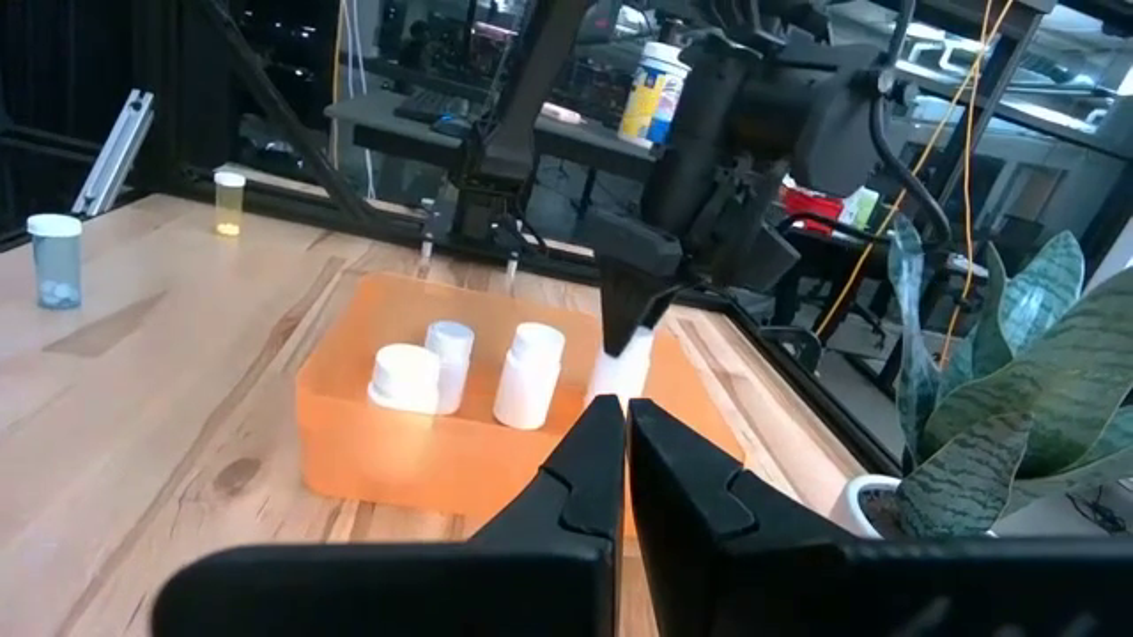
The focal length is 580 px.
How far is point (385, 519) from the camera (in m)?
0.311
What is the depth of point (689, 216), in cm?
35.3
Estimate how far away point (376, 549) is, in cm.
3.4
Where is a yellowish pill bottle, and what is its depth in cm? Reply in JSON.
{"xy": [231, 183], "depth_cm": 58.0}
